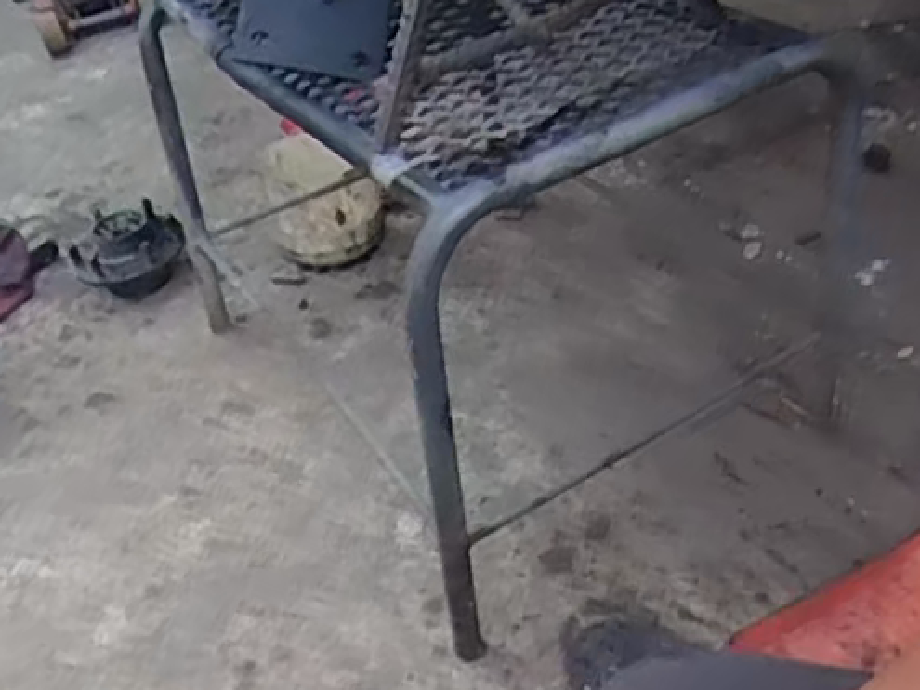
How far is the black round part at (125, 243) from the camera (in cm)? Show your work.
Opposite edges: (150, 199), (92, 286)
True span ≈ 14.8 cm
Apparent span = √((150 - 92)² + (286 - 199)²) = 105 px
Focal length ≈ 1050 px
Depth = focal length × true span / apparent span = 1050 × 14.8 / 105 = 148.0 cm
